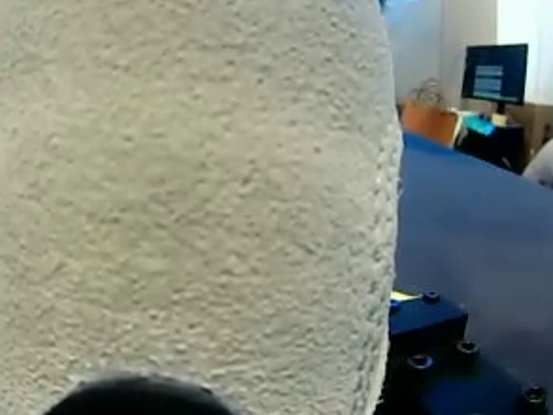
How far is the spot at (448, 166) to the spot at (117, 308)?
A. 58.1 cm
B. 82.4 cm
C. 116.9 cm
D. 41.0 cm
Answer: D
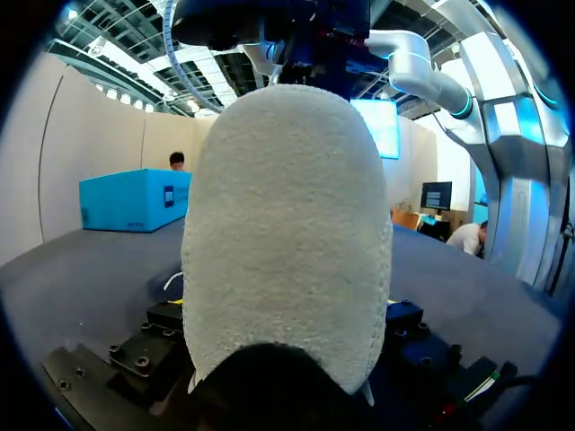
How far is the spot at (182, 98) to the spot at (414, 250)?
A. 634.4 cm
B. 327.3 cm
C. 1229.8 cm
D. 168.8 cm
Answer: A
